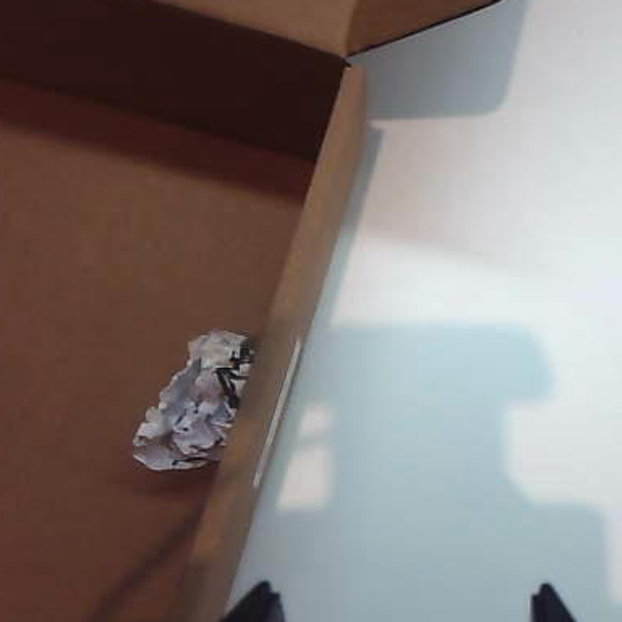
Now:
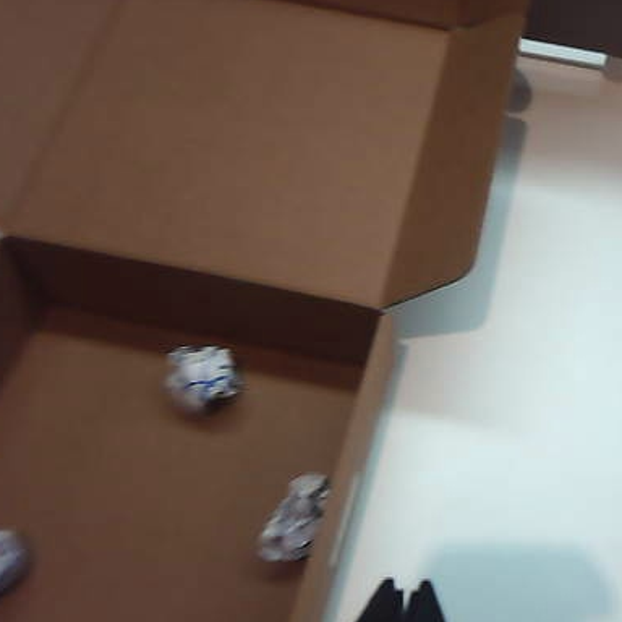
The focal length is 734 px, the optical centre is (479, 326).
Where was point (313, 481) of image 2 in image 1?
[226, 345]
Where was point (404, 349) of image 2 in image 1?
[378, 136]
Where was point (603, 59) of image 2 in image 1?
out of view
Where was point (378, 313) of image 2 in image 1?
[343, 63]
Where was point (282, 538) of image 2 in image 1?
[174, 436]
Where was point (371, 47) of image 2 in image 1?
out of view
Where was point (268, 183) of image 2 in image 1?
out of view
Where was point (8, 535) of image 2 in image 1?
out of view
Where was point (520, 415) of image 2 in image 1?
[552, 253]
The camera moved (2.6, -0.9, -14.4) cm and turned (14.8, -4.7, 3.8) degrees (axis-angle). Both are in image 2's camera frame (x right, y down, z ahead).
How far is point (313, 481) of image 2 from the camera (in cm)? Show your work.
Match in image 1: (226, 345)
Lens distortion: small
Corrected for the turn = (226, 345) rotated by (-14.8, 4.7, -3.8) degrees = (291, 553)
Shift in y = 553 - 481 = 72 px
Pixels from centre = 553 - 326 = 227 px
Depth = (focal length * move down - pixels from centre * move ahead) / shift = (734 * (-0.9) - 227 * (-14.4)) / 72 = (-660.6 - (-3268.8)) / 72 = 2608.2 / 72 = 36.2 cm
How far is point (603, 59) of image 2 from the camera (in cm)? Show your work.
Match in image 1: out of view, so can't triangulate
Depth ≈ 55.8 cm
